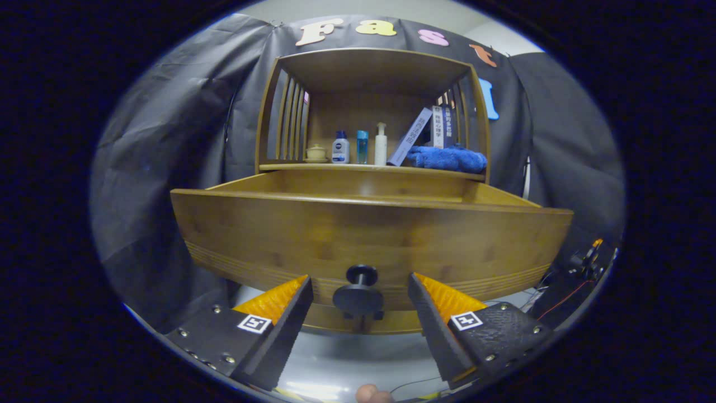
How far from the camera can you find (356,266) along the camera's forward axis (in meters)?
0.139

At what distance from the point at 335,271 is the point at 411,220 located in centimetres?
7.9

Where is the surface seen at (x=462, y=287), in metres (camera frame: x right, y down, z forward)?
(0.098, 0.088, 0.145)

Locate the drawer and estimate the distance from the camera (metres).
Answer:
[369, 235], 0.131 metres

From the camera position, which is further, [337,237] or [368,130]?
[368,130]

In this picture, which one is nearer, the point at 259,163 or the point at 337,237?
the point at 337,237

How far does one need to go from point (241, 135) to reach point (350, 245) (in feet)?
2.624

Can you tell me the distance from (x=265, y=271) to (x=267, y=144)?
374 mm

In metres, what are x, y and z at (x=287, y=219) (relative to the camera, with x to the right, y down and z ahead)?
(-0.057, 0.009, 0.132)

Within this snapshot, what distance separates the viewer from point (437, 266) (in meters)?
0.138

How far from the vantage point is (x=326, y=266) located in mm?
144

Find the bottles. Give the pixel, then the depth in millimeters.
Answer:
(361, 146), 611 millimeters

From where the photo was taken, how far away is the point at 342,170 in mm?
402

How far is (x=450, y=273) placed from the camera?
5.50 inches

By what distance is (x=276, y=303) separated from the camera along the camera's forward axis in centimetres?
9.0

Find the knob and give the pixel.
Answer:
(358, 294)

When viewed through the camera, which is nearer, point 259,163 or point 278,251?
point 278,251

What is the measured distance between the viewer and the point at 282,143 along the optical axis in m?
0.508

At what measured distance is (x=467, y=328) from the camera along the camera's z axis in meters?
0.054
